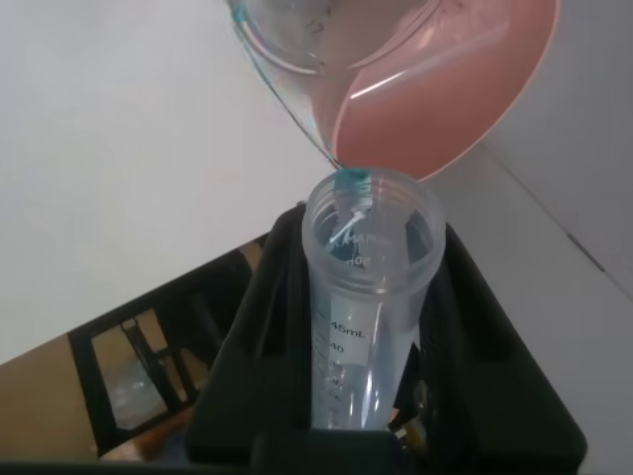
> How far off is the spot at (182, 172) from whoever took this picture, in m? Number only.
0.289
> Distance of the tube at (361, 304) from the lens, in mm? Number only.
100
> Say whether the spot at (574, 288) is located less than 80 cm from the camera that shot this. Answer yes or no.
yes
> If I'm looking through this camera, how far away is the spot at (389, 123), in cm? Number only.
30.6
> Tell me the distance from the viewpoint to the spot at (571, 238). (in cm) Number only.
39.2
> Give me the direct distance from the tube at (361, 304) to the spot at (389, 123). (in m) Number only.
0.232
